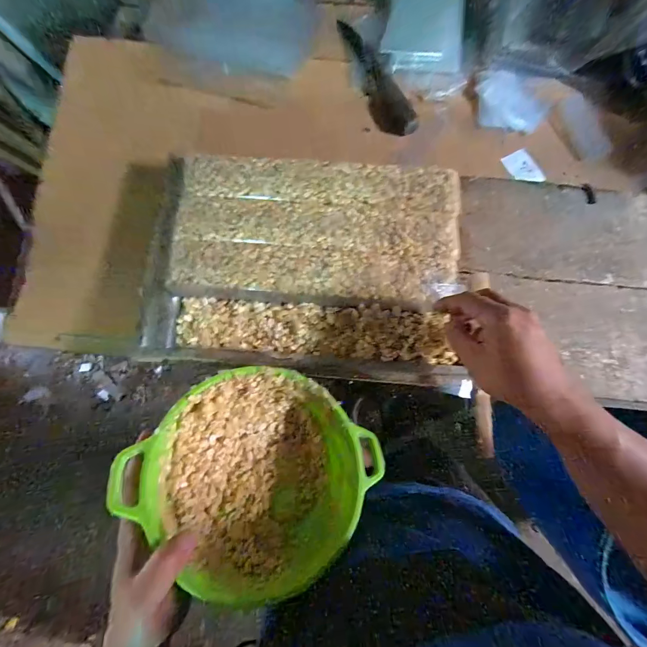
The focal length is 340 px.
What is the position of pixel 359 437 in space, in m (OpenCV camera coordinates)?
(0.040, 0.126, 0.372)

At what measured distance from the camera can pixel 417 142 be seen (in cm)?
54.3

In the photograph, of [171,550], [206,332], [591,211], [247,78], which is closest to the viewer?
[171,550]

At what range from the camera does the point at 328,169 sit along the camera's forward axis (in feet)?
1.49

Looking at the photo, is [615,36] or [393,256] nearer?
[393,256]

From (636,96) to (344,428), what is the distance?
2.259 ft

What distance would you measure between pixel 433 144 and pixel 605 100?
0.29 metres

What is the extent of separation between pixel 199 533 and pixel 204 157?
1.498ft

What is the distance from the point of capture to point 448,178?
0.45 metres

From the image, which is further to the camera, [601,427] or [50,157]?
[50,157]

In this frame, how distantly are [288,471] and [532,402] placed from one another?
0.906ft

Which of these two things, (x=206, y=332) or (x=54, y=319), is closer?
(x=206, y=332)

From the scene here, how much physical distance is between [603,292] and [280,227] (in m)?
0.46

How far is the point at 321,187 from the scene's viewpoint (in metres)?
0.45

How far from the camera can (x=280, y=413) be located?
1.360ft

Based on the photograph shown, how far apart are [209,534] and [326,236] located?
14.41 inches

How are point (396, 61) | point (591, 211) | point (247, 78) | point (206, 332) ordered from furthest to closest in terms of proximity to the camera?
1. point (247, 78)
2. point (396, 61)
3. point (591, 211)
4. point (206, 332)

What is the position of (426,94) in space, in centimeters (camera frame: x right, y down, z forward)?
(17.1, -38.0, 55.7)

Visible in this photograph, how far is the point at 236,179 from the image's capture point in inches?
17.74

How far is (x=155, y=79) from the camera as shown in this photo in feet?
1.92

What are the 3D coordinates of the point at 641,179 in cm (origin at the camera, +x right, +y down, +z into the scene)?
(49.6, -22.5, 52.3)

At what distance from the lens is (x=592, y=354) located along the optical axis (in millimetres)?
453

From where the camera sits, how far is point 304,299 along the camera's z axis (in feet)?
1.38
